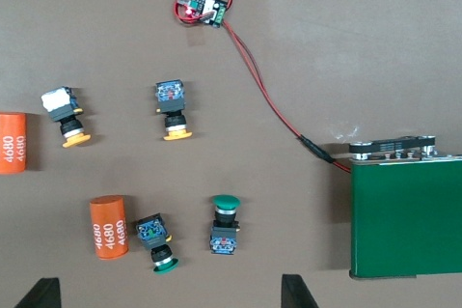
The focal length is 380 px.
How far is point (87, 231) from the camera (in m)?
0.551
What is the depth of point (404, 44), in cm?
50.9
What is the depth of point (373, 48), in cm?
51.0
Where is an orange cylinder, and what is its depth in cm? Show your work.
Pixel: (6, 125)
Opposite edges: (6, 112), (6, 173)
Apparent size = 173 - 112 = 61 px
Real size ≈ 8.1 cm
Distance = focal length · real size / apparent size = 380 · 8.1 / 61 = 50.5 cm
